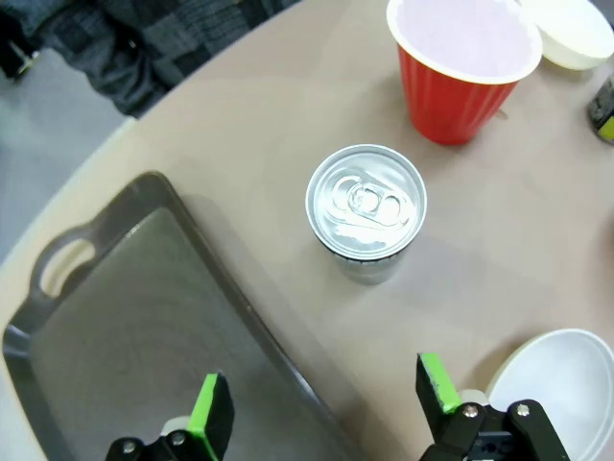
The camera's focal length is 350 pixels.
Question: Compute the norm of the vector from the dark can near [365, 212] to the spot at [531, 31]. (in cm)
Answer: Around 17.0 cm, point to point.

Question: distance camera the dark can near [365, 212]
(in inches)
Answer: Roughly 6.8 in.

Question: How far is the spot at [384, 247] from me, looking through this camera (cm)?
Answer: It's 16.9 cm away.

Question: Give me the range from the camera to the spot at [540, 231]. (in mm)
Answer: Approximately 242 mm.

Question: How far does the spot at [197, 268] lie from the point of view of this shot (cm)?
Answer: Looks like 24.1 cm.

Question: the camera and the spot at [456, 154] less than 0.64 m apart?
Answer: yes

